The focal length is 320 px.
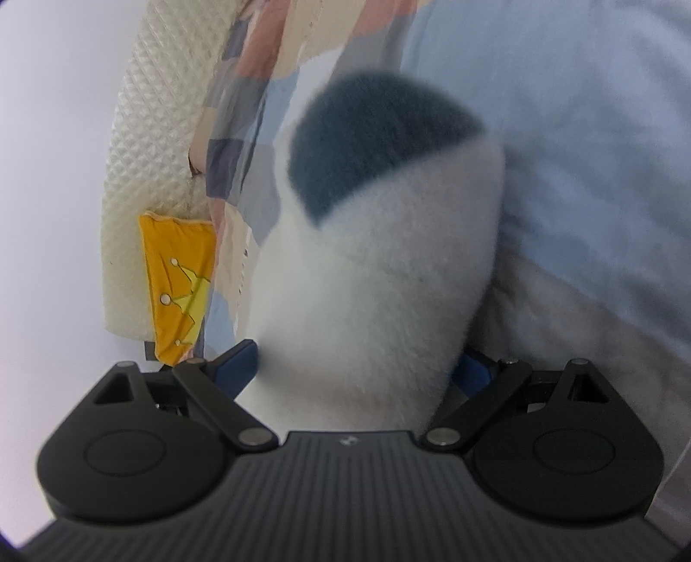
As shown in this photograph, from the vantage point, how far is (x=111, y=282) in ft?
3.471

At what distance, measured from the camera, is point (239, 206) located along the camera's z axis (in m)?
0.711

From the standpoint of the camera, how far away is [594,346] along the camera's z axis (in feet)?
0.281

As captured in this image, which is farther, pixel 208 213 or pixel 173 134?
pixel 208 213

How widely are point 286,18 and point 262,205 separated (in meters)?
0.503

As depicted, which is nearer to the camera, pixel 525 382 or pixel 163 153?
pixel 525 382

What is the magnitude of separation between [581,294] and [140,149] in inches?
49.29

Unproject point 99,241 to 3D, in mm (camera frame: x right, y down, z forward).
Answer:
(-1057, -109, 1035)

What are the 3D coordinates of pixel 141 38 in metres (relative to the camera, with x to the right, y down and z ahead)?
(-0.744, -0.811, 0.725)

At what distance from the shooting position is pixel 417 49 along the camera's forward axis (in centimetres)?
19.2

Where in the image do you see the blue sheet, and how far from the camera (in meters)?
(582, 129), 0.093 meters

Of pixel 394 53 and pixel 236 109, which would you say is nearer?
pixel 394 53

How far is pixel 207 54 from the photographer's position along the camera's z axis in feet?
2.767

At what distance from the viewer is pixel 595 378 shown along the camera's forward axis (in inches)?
2.84

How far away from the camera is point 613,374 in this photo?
77 millimetres

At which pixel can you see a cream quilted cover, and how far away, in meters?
(143, 151), 0.919 meters

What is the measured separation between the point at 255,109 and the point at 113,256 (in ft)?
2.810

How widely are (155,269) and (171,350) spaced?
13.67 inches

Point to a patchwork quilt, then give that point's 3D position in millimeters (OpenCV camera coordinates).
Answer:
(242, 129), at (-272, -343, 716)

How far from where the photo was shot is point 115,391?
0.069 metres
